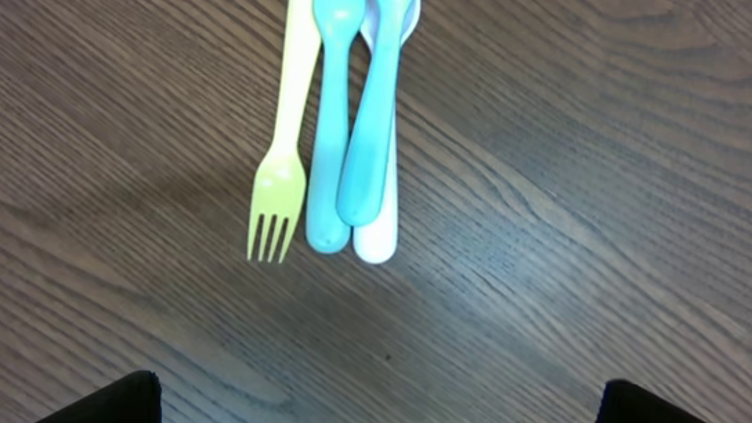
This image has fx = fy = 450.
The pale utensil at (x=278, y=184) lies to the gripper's left.
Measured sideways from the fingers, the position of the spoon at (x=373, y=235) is 0.4 cm to the left.
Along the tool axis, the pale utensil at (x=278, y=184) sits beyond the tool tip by 14.0 cm.
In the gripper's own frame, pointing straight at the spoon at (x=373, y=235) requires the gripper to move down.
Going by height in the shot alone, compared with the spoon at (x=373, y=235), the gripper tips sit lower.
